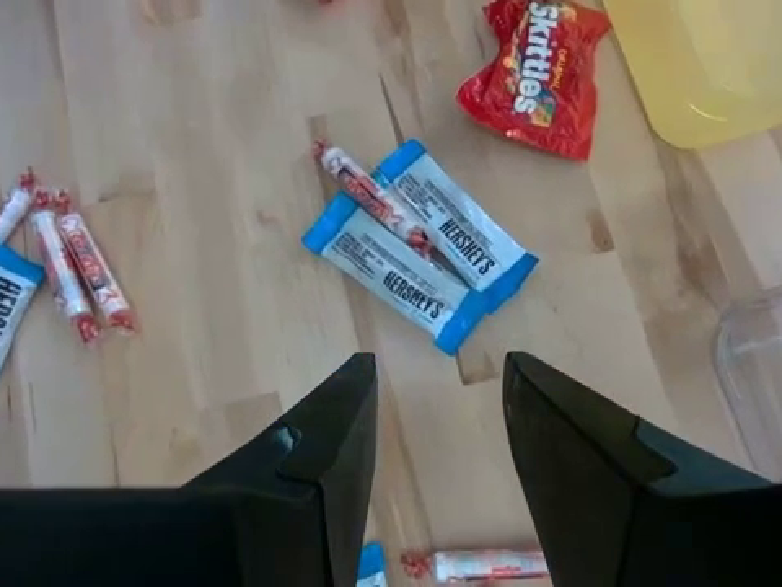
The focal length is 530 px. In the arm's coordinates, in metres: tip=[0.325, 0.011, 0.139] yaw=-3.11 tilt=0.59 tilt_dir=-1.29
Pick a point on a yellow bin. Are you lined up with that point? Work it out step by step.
Yellow bin: pixel (743, 64)
Where the gripper would land: (475, 395)
Error right in the picture ≈ 0.136 m
Error up in the picture ≈ 0.162 m
Picture right, in the arm's axes = (cos(yaw), sin(yaw)) = (cos(-3.11), sin(-3.11)) = (-1.000, -0.032)
Picture up, in the arm's axes = (-sin(yaw), cos(yaw)) = (0.032, -1.000)
Move = error right × picture right + error up × picture up = 0.136 × (-1.000, -0.032) + 0.162 × (0.032, -1.000) = (-0.131, -0.166) m
Target = tip + move = (0.325, 0.011) + (-0.131, -0.166) = (0.194, -0.155) m
Length of the move = √((-0.131)² + (-0.166)²) = 0.211 m
Lined up (within 0.02 m)? 0.211 ≥ 0.02, so no
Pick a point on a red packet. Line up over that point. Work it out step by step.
Red packet: pixel (530, 97)
Where the gripper would land: (475, 395)
Error right in the picture ≈ 0.030 m
Error up in the picture ≈ 0.141 m
Picture right, in the arm's axes = (cos(yaw), sin(yaw)) = (cos(-3.11), sin(-3.11)) = (-1.000, -0.032)
Picture up, in the arm's axes = (-sin(yaw), cos(yaw)) = (0.032, -1.000)
Move = error right × picture right + error up × picture up = 0.030 × (-1.000, -0.032) + 0.141 × (0.032, -1.000) = (-0.025, -0.142) m
Target = tip + move = (0.325, 0.011) + (-0.025, -0.142) = (0.300, -0.131) m
Length of the move = √((-0.025)² + (-0.142)²) = 0.144 m
Already lined up (within 0.02 m)? 0.144 ≥ 0.02, so no
